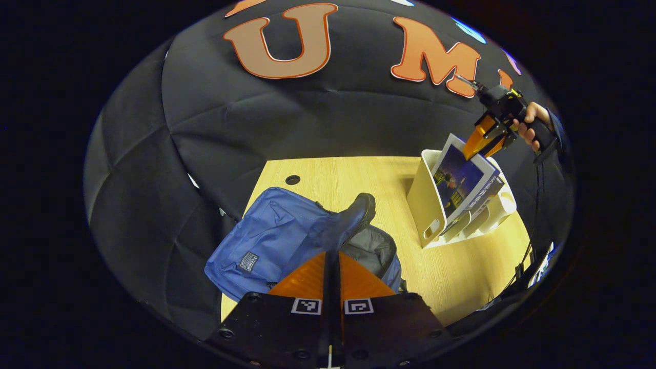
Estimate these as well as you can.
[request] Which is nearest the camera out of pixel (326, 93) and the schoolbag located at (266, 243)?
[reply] the schoolbag located at (266, 243)
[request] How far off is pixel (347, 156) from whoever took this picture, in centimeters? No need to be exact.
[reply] 69 centimeters
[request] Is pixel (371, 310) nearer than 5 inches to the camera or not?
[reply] yes
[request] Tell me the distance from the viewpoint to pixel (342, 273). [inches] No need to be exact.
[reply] 4 inches
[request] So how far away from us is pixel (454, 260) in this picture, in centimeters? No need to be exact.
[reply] 32 centimeters
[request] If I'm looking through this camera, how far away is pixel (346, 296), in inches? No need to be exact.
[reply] 3 inches
